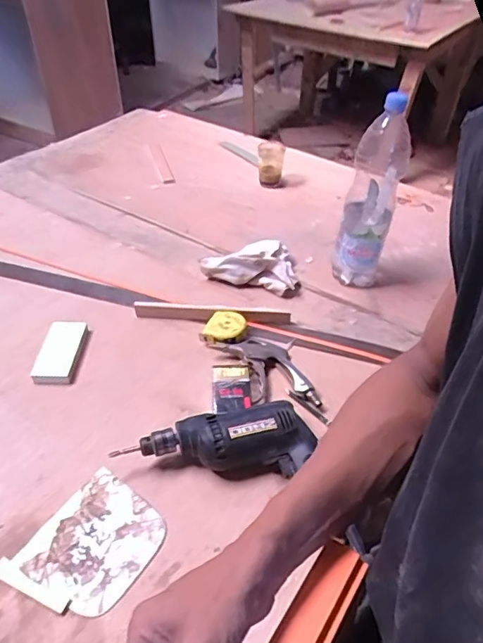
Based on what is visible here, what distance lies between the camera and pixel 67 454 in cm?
66.9

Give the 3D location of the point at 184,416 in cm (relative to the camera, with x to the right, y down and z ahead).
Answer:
(-8.4, 13.9, 72.8)

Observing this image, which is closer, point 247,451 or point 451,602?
point 451,602

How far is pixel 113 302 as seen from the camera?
0.881 meters

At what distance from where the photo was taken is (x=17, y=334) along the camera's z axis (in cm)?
82.0

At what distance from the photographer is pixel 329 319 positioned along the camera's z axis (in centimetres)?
88.3

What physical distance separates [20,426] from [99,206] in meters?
0.589

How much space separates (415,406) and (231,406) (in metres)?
0.321

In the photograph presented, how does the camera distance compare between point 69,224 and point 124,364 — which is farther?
point 69,224

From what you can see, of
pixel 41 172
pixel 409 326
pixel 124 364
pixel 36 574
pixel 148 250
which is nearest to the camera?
pixel 36 574

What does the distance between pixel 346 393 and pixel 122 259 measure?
53.0 cm

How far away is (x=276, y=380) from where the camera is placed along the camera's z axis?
75.5 cm

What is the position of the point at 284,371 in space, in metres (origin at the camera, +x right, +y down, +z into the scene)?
(0.067, 0.078, 0.769)

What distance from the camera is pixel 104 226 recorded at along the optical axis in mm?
1073

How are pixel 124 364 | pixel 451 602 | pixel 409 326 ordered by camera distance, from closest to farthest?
pixel 451 602
pixel 124 364
pixel 409 326

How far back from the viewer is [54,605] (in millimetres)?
535

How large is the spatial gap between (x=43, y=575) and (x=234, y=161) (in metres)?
1.064

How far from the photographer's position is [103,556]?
22.49 inches

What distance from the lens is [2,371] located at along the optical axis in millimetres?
775

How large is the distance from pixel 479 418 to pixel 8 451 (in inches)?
23.95

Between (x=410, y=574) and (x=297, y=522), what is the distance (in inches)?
3.58

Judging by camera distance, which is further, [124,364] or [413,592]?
[124,364]

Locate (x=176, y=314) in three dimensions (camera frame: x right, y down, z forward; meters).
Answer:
(-0.114, -0.013, 0.866)
